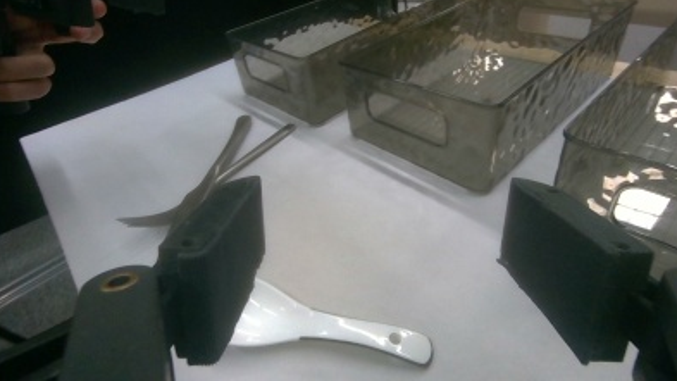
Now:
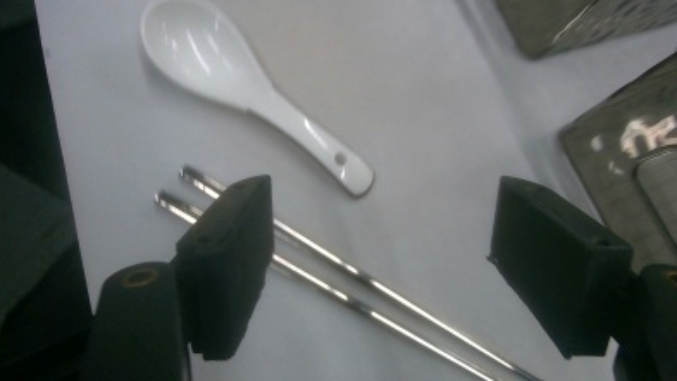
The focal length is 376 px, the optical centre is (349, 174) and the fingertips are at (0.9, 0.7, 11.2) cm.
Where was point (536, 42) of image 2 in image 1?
[480, 180]
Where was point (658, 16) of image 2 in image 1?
[544, 127]
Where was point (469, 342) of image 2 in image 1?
out of view
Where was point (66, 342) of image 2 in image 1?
out of view
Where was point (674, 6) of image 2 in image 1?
[547, 117]
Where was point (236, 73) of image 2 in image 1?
[279, 313]
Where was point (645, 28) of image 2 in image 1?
[542, 137]
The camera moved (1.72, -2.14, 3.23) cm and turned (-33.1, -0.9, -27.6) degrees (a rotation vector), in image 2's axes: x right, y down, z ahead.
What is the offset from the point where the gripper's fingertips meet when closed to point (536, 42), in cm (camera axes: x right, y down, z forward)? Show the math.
In image 1: (480, 180)
Lens distortion: small, but the point shifts too little to triangulate reliably
Depth ≈ 21.5 cm
Right of the camera = (x - centre x) * depth / focal length = (536 - 349) * 21.5 / 376 = 10.7 cm
Down from the camera = (y - centre y) * depth / focal length = (42 - 174) * 21.5 / 376 = -7.5 cm
From the fingertips = (right, down, depth) - fingertips = (10.7, -7.5, 21.5) - (0.9, 0.7, 11.2) = (9.8, -8.2, 10.3) cm
Between the fingers? no
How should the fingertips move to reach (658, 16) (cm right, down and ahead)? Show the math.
In image 1: (544, 127)
Lens distortion: small, but the point shifts too little to triangulate reliably
Depth ≈ 23.0 cm
Right of the camera ≈ 19.2 cm
Down from the camera ≈ -9.8 cm
From the fingertips = (right, down, depth) - fingertips = (19.2, -9.8, 23.0) - (0.9, 0.7, 11.2) = (18.3, -10.5, 11.8) cm
Between the fingers? no
